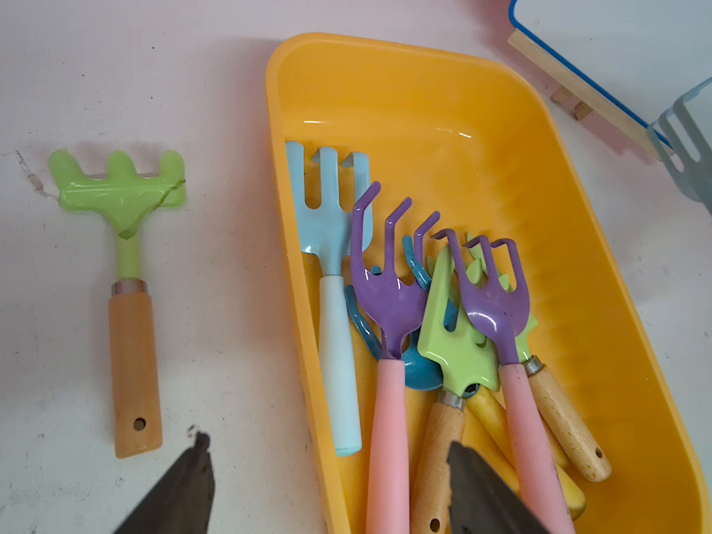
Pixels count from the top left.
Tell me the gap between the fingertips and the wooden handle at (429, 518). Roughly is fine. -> Approx. 7 inches.
